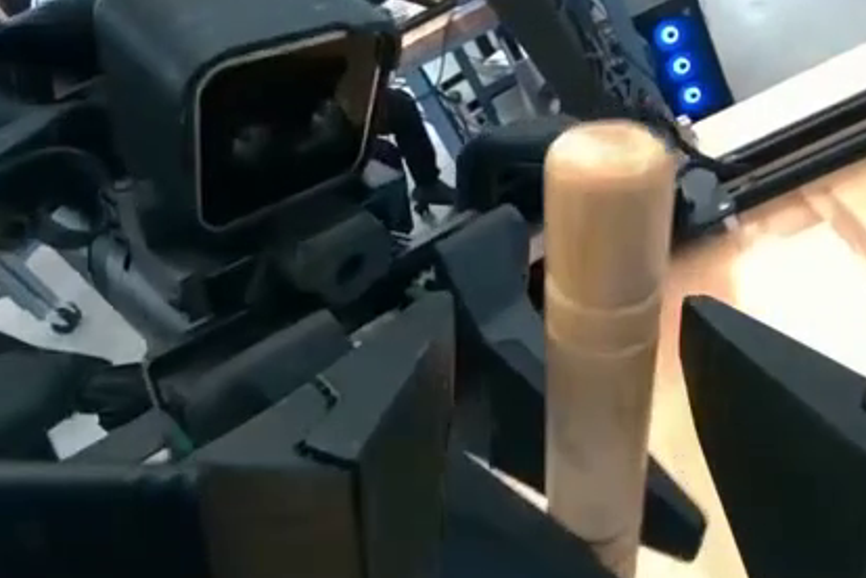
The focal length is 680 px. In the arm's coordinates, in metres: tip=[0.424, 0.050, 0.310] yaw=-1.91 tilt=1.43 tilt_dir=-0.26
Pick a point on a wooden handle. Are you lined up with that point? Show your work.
Wooden handle: at (609, 162)
Where the gripper would land if lowered straight down: (663, 468)
Gap right in the image ≈ 0.018 m (as if seen from straight overhead; perspective puts the point's pixel left of the landing spot)
Gap up in the image ≈ -0.011 m (as if seen from straight overhead; perspective puts the point's pixel above the landing spot)
Image right, in the arm's axes = (cos(yaw), sin(yaw)) = (cos(-1.91), sin(-1.91)) = (-0.333, -0.943)
Image up, in the arm's axes = (-sin(yaw), cos(yaw)) = (0.943, -0.333)
Move = gap right * image right + gap up * image up = 0.018 * (-0.333, -0.943) + (-0.011) * (0.943, -0.333) = (-0.016, -0.013) m
New position = tip + move = (0.424, 0.050) + (-0.016, -0.013) = (0.408, 0.037) m
Distance to move = sqrt((-0.016)^2 + (-0.013)^2) = 0.021 m
Lined up (within 0.02 m)? 0.021 >= 0.02, so no
